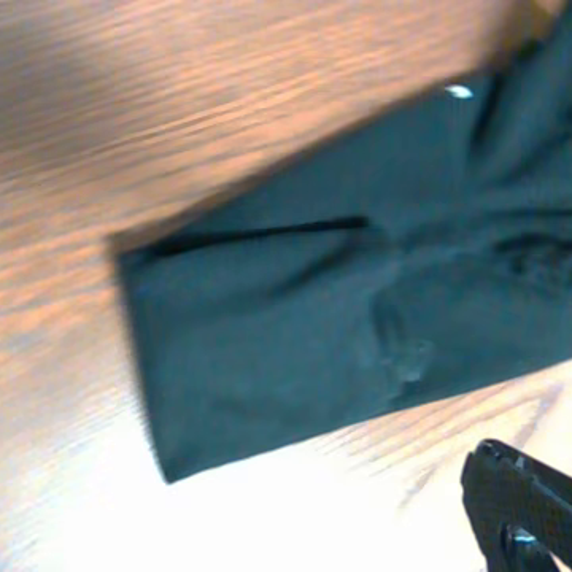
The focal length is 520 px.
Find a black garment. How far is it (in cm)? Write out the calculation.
Location: (409, 275)
Opposite edges: (372, 124), (449, 394)
Span in pixels = √((449 - 372)² + (394 - 124)²) = 281 px
True span ≈ 18.7 cm
Distance from the camera = focal length · true span / span in pixels = 520 · 18.7 / 281 = 34.6 cm
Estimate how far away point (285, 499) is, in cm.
31.2
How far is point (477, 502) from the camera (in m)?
0.091
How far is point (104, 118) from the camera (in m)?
0.309
